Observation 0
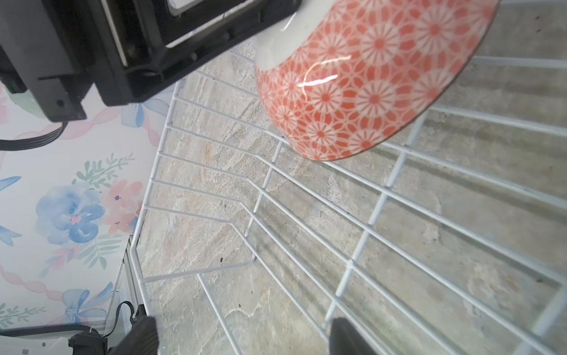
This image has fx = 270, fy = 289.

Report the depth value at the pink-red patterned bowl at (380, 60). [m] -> 0.101 m
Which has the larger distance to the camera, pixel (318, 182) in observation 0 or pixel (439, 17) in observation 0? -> Pixel (318, 182) in observation 0
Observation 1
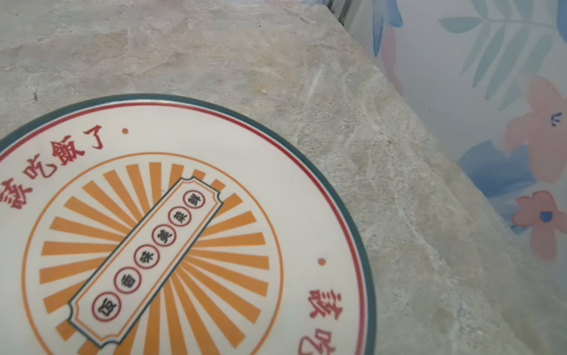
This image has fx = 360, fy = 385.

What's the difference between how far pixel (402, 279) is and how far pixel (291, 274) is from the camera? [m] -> 0.057 m
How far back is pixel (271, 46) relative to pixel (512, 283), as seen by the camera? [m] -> 0.106 m
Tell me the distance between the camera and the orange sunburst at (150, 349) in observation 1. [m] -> 0.127 m
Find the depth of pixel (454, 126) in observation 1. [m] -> 0.382 m
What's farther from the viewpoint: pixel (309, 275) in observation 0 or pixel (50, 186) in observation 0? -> Pixel (50, 186) in observation 0
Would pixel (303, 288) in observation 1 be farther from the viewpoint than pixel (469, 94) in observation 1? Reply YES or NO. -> NO
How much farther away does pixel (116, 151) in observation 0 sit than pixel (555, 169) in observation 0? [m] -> 0.418 m
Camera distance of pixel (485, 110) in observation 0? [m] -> 0.172 m
